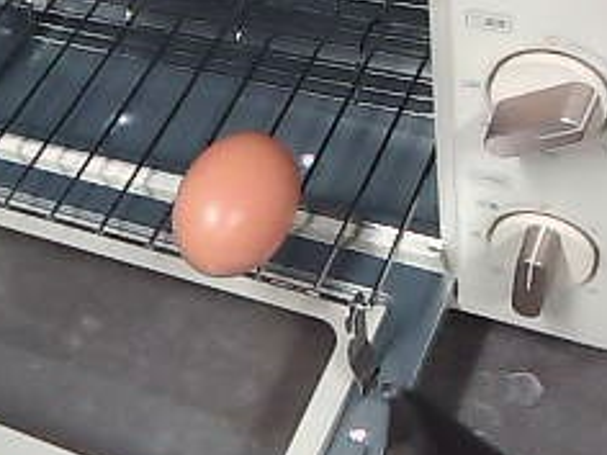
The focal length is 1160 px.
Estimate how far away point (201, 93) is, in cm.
58.5
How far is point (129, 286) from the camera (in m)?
0.536
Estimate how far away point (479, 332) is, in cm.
47.9
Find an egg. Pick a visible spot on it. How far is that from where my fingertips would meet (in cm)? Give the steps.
Where the fingertips would meet: pixel (158, 434), depth ≈ 12.3 cm
Egg: pixel (240, 186), depth ≈ 42.1 cm
Forward = object depth - fingertip depth = 42.1 - 12.3 = 29.8 cm
Right of the fingertips ≈ 3.2 cm
Down from the fingertips ≈ -1.8 cm
Distance = √(forward² + right² + down²) = √(29.8² + 3.2² + (-1.8)²) = 30.0 cm
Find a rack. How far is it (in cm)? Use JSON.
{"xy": [73, 80], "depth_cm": 61.8}
